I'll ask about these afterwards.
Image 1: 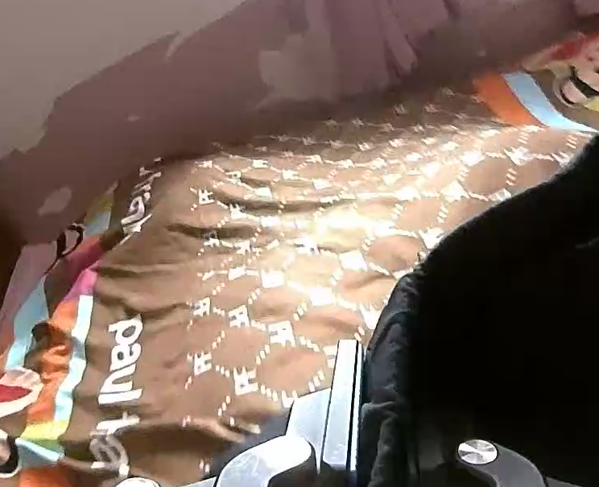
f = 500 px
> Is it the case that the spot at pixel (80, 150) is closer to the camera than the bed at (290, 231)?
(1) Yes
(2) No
(2)
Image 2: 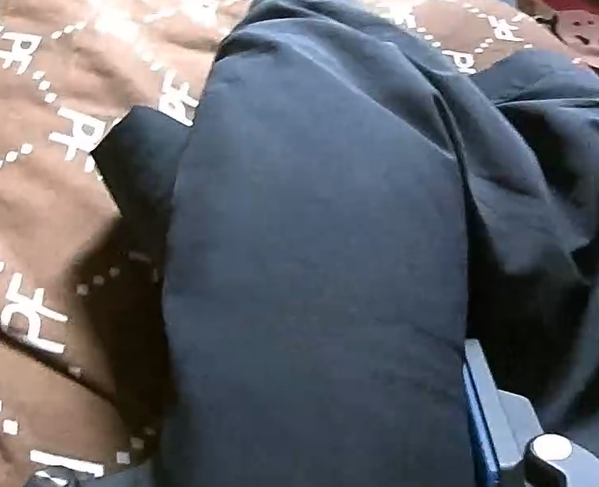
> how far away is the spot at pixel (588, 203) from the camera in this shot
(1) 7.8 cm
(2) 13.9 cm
(2)
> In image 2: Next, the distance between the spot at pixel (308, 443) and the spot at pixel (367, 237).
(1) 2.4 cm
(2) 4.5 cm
(2)
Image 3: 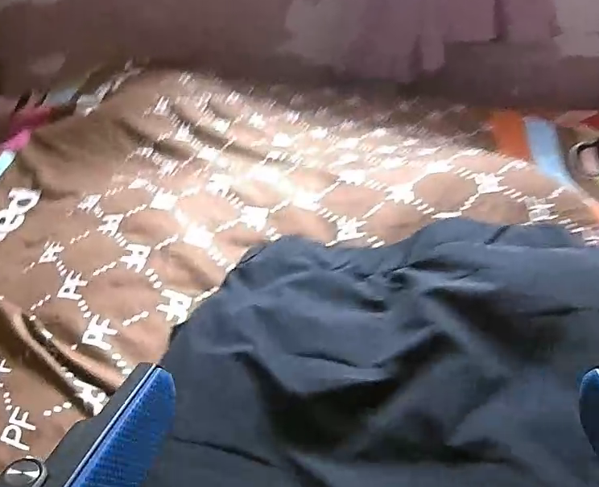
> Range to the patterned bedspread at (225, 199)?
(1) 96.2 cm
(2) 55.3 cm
(2)
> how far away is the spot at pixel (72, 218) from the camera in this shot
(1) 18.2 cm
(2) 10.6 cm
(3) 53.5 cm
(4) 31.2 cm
(3)
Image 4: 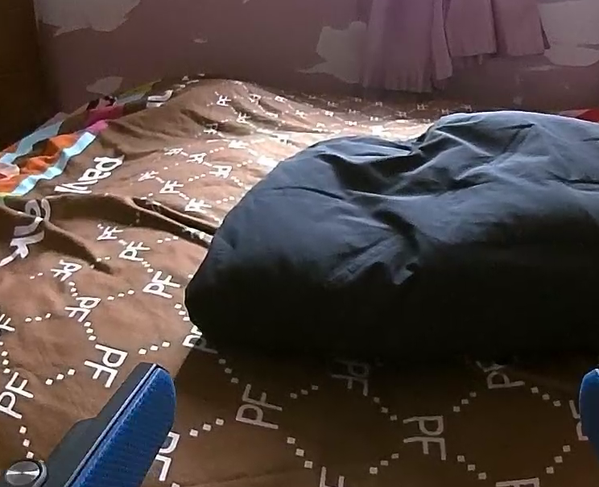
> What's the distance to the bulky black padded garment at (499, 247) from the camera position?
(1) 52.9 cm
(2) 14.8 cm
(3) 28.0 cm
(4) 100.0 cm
(3)
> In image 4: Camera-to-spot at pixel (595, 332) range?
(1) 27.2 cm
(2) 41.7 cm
(1)
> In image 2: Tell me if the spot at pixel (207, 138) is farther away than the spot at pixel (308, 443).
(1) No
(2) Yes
(2)
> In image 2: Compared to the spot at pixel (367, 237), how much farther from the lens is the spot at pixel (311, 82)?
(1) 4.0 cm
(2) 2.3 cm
(2)
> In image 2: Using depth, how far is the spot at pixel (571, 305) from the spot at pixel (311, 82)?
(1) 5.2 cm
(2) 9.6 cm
(2)
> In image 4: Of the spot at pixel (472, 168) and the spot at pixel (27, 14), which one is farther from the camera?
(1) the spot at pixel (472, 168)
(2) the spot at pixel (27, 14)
(2)
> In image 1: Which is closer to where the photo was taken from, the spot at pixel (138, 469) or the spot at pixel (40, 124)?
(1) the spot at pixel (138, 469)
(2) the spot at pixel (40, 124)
(1)
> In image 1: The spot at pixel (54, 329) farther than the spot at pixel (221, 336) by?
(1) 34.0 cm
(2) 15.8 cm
(2)
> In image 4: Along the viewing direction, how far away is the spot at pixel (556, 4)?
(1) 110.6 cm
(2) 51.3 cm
(1)
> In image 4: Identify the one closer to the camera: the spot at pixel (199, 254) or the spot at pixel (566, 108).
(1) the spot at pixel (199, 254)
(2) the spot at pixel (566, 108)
(1)
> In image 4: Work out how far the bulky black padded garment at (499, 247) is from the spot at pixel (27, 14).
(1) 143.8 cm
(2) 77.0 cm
(1)
